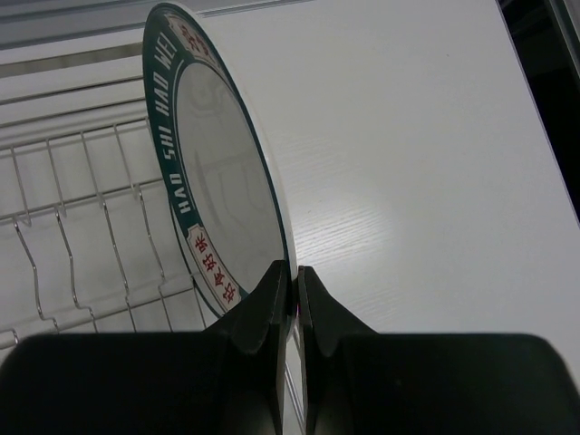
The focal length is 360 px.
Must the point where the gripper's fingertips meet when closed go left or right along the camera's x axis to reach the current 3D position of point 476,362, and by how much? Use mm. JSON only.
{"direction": "right", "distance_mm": 19}

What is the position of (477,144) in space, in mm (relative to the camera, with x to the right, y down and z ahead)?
(229, -98, 449)

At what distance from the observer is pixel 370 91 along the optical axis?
1.408ft

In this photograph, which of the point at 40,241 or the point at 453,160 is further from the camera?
the point at 453,160

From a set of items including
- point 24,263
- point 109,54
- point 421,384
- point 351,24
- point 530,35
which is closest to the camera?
point 421,384

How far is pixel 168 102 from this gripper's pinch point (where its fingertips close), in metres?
0.126

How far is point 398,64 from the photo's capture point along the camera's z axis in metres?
0.442

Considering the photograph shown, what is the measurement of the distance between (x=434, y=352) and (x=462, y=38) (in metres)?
0.546

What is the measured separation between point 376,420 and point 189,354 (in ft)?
0.064

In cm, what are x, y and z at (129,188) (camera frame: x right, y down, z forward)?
(-16.8, -3.3, 35.7)

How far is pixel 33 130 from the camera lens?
1.140 ft

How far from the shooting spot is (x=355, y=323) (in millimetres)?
86

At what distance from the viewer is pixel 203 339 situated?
0.038 meters

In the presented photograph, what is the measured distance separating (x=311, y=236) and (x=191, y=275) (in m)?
0.131

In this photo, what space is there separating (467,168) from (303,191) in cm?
21.3

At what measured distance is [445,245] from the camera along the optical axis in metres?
0.419

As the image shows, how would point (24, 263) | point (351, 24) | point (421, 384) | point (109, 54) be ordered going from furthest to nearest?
point (351, 24), point (109, 54), point (24, 263), point (421, 384)

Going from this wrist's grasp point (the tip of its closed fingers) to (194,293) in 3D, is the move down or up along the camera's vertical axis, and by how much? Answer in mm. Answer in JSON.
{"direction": "down", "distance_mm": 50}

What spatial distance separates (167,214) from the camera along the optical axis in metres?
0.360

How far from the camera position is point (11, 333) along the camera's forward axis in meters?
0.320

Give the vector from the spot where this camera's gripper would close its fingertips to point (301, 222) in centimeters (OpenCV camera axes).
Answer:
(0.8, -2.1, 24.0)

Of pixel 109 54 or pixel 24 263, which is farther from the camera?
pixel 109 54

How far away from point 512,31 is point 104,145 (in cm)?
74.5

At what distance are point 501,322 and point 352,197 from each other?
233 millimetres

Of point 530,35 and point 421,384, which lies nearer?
point 421,384

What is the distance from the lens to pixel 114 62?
14.67 inches

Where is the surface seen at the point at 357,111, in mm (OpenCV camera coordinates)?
(72, -130, 422)
